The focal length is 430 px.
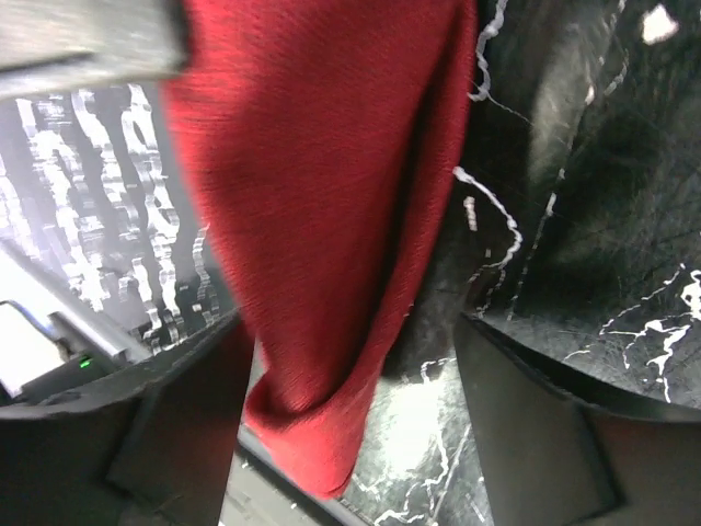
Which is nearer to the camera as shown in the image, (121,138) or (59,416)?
(59,416)

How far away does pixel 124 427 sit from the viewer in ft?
0.227

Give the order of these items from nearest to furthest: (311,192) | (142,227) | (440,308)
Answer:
(311,192), (440,308), (142,227)

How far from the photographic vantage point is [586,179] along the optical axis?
116 mm

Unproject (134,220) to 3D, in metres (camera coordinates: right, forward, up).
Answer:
(-0.146, 0.282, 0.031)

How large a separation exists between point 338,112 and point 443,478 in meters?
0.174

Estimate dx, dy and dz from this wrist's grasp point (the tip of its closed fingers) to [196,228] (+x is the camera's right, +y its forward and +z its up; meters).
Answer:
(-0.087, 0.092, 0.041)

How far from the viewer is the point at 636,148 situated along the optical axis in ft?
0.351

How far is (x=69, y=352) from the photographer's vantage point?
1.447 ft

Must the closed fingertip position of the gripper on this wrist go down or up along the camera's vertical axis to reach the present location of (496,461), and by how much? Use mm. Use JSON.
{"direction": "down", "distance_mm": 29}

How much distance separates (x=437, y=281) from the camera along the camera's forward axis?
0.158 m

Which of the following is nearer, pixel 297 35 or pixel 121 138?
pixel 297 35

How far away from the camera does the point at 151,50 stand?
0.064m

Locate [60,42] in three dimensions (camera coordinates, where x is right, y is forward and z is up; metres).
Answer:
(-0.045, 0.065, 0.034)

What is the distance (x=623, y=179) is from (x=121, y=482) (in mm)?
130

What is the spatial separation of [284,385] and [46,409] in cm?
6.2

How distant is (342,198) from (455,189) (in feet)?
0.181

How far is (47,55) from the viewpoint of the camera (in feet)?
0.216

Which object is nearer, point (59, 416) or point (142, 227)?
point (59, 416)

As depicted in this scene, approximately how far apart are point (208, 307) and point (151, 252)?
0.059m

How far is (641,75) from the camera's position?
3.98 inches

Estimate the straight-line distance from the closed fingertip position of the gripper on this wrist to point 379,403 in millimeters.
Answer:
71

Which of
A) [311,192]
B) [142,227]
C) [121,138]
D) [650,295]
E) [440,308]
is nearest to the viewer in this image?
[311,192]

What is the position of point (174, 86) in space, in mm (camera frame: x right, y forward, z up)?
(-30, 72, 31)

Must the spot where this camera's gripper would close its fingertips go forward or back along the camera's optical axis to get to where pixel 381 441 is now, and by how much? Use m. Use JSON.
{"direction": "forward", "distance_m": 0.064}

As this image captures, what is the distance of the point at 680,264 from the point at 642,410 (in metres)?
0.062

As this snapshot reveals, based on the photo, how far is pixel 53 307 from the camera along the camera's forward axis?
1.517ft
